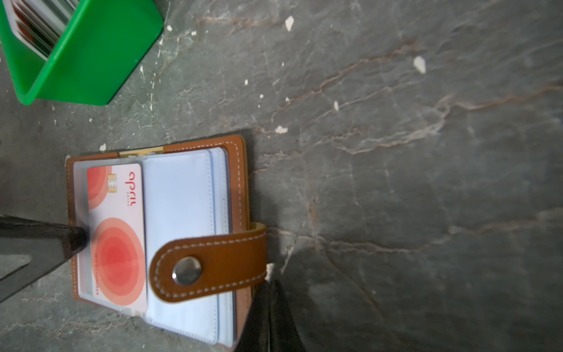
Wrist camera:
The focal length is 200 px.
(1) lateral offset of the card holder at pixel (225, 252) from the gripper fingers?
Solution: 1.7cm to the left
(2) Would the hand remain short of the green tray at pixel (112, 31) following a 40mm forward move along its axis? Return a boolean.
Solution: True
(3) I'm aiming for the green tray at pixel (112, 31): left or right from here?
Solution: Left
